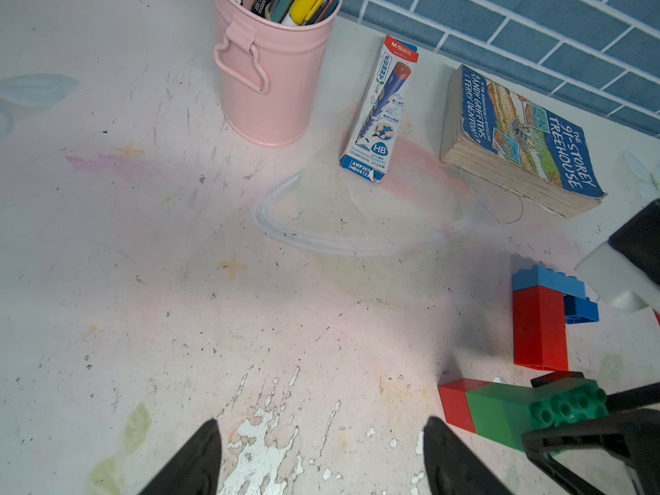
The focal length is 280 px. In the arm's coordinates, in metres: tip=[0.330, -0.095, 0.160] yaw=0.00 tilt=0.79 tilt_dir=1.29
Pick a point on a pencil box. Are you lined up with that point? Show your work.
Pencil box: at (380, 110)
Spot straight below the gripper: (273, 379)
Gap right in the image ~ 0.109 m
Gap up in the image ~ 0.273 m
Image right, in the arm's axes = (cos(yaw), sin(yaw)) = (cos(0.00), sin(0.00)) = (1.000, 0.000)
Image up, in the arm's axes = (-sin(yaw), cos(yaw)) = (0.000, 1.000)
Move = gap right * image right + gap up * image up = 0.109 * (1.000, 0.000) + 0.273 * (0.000, 1.000) = (0.109, 0.273) m
New position = tip + move = (0.330, -0.095) + (0.109, 0.273) = (0.439, 0.178) m
Length of the move = sqrt(0.109**2 + 0.273**2) = 0.294 m
Lined up (within 0.02 m)? 0.294 >= 0.02, so no
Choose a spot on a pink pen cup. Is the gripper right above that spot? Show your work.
Pink pen cup: at (273, 85)
Spot straight below the gripper: (273, 379)
Gap right in the image ~ -0.018 m
Gap up in the image ~ 0.217 m
Image right, in the arm's axes = (cos(yaw), sin(yaw)) = (cos(0.00), sin(0.00)) = (1.000, 0.000)
Image up, in the arm's axes = (-sin(yaw), cos(yaw)) = (0.000, 1.000)
Move = gap right * image right + gap up * image up = -0.018 * (1.000, 0.000) + 0.217 * (0.000, 1.000) = (-0.018, 0.217) m
New position = tip + move = (0.330, -0.095) + (-0.018, 0.217) = (0.312, 0.122) m
Length of the move = sqrt((-0.018)**2 + 0.217**2) = 0.218 m
Lined up (within 0.02 m)? 0.218 >= 0.02, so no
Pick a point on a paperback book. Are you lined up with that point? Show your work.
Paperback book: at (522, 135)
Spot straight below the gripper: (273, 379)
Gap right in the image ~ 0.294 m
Gap up in the image ~ 0.265 m
Image right, in the arm's axes = (cos(yaw), sin(yaw)) = (cos(0.00), sin(0.00)) = (1.000, 0.000)
Image up, in the arm's axes = (-sin(yaw), cos(yaw)) = (0.000, 1.000)
Move = gap right * image right + gap up * image up = 0.294 * (1.000, 0.000) + 0.265 * (0.000, 1.000) = (0.294, 0.265) m
New position = tip + move = (0.330, -0.095) + (0.294, 0.265) = (0.624, 0.170) m
Length of the move = sqrt(0.294**2 + 0.265**2) = 0.396 m
Lined up (within 0.02 m)? 0.396 >= 0.02, so no
